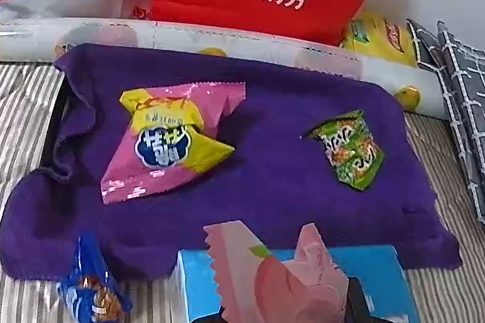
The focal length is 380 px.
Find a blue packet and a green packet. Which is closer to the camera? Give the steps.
Blue packet: pixel (92, 297), depth ≈ 19.6 cm
Green packet: pixel (348, 152), depth ≈ 34.6 cm
Depths: 19.6 < 34.6
Closer: blue packet
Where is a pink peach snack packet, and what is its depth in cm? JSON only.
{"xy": [280, 315], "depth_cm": 10.8}
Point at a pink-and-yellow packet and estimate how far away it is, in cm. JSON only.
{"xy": [169, 141], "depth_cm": 25.7}
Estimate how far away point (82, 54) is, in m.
0.29
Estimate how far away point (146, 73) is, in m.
0.33
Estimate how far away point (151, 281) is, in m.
0.25
